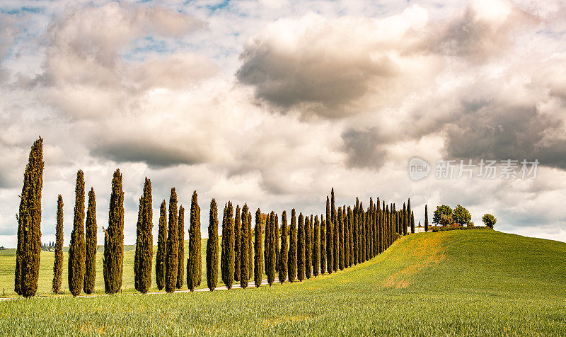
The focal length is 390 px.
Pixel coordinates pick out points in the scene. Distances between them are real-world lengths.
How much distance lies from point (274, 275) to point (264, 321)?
3344 centimetres

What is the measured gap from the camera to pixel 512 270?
5112 cm

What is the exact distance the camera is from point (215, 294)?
23.7m

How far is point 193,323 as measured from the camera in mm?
13672

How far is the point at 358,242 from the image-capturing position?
7000 cm

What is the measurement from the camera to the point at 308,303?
19672 mm

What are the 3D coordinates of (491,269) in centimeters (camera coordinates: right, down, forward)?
(2834, 1371, 5278)

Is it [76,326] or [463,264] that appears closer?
[76,326]

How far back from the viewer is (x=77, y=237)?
3434 centimetres

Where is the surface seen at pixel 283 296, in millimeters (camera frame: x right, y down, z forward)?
(22, 8023, 24375)

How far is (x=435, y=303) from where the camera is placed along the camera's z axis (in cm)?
2142

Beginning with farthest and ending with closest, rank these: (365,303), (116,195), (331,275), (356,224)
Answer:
(356,224) → (331,275) → (116,195) → (365,303)

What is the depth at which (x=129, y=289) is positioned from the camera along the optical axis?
45.1 meters

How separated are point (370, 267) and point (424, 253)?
1273 centimetres

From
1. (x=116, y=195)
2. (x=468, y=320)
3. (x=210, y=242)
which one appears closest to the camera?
(x=468, y=320)

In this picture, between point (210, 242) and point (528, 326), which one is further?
point (210, 242)

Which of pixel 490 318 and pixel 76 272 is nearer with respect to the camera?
pixel 490 318

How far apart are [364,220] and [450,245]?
15762 mm

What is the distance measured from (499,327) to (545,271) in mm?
45253

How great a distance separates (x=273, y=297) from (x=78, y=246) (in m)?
20.6

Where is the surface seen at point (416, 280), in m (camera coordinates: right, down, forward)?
(16.18, 13.60, 47.06)

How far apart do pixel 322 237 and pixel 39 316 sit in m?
47.8

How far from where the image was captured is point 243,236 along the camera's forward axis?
4462cm
